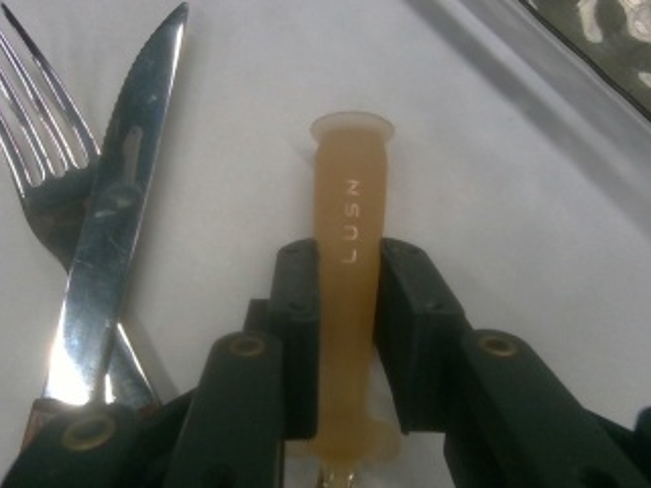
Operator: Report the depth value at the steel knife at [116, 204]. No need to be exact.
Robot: roughly 109 millimeters
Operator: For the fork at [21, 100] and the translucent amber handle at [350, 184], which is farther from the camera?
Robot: the fork
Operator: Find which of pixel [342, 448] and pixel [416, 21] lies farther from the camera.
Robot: pixel [416, 21]
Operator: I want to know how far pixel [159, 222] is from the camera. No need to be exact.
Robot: roughly 117 millimeters
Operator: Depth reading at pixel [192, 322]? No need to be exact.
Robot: roughly 112 millimeters
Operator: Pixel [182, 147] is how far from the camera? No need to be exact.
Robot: roughly 122 millimeters
